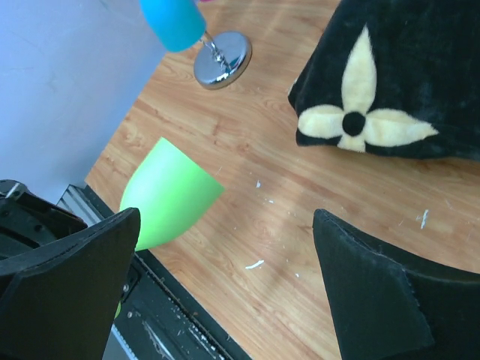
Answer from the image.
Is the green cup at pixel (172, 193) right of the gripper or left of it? left
